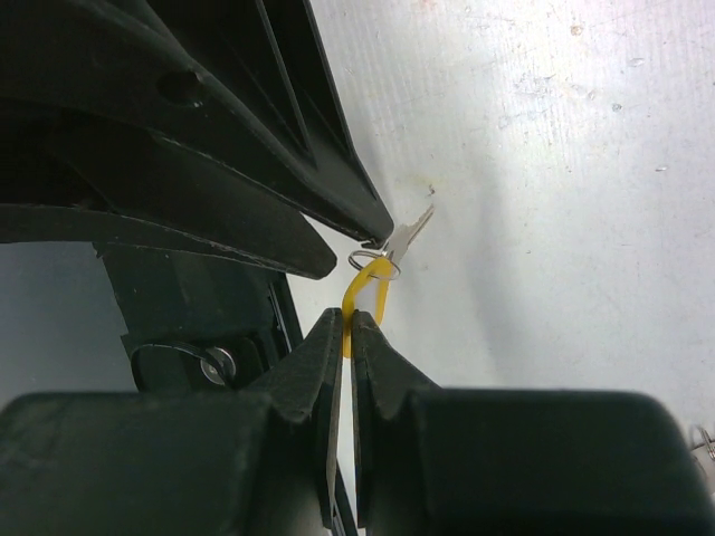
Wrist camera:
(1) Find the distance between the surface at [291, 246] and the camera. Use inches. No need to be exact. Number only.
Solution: 6
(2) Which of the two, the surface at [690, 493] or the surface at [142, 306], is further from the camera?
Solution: surface at [142, 306]
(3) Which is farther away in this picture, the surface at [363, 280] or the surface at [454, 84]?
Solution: surface at [454, 84]
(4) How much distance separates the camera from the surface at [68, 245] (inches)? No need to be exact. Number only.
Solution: 14
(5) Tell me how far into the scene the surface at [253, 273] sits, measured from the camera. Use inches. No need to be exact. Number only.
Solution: 12
